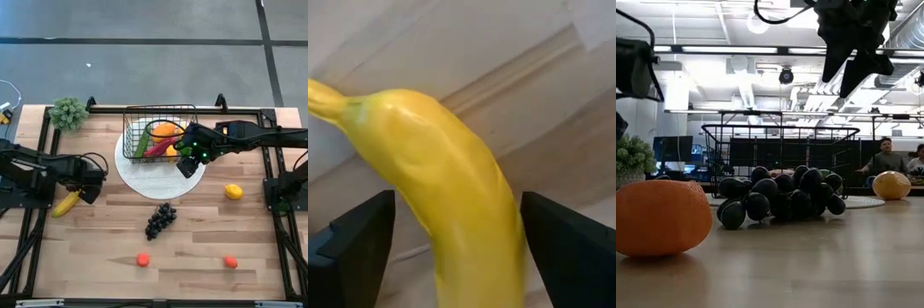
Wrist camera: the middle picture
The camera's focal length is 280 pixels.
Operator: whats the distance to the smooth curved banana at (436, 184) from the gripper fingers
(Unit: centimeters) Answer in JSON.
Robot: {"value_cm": 2.0}
